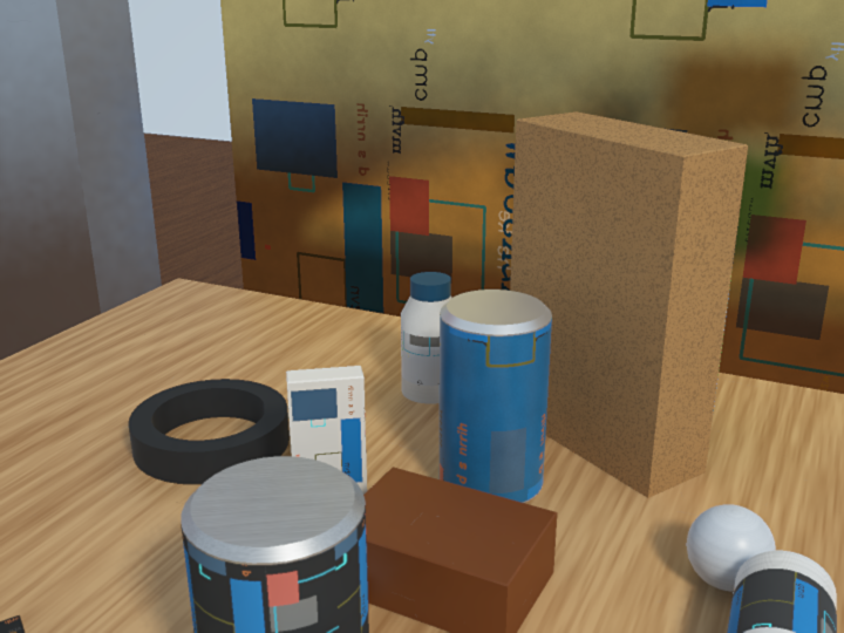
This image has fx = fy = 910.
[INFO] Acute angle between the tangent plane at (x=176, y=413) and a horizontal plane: 90°
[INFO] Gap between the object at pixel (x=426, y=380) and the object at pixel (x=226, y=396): 97 mm
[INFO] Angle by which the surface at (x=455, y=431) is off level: 90°
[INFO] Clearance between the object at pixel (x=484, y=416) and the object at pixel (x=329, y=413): 47 mm
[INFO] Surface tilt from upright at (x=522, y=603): 0°
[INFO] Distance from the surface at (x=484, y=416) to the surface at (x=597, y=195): 149 mm
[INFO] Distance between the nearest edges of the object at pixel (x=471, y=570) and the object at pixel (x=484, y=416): 34 mm
